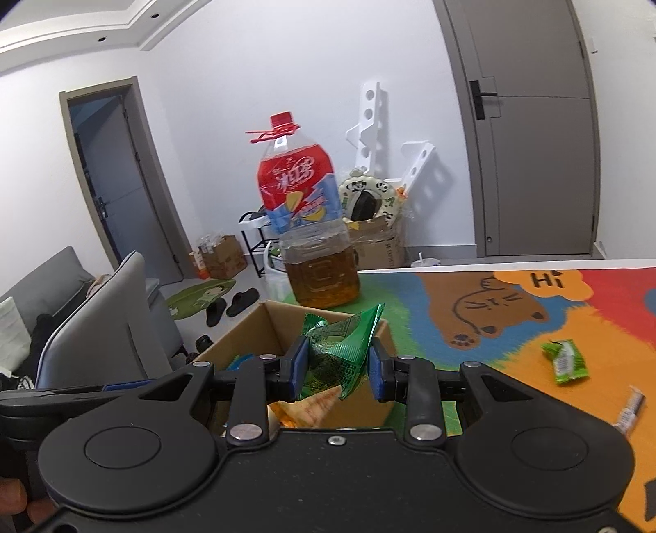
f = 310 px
nearer item, point <212, 310> vs point <502, 205>: point <502, 205>
nearer item, point <202, 90> vs point <458, 23>: point <458, 23>
nearer item, point <515, 176> vs point <260, 106>: point <515, 176>
point <212, 310> to point <202, 90> straight line (centimetres): 170
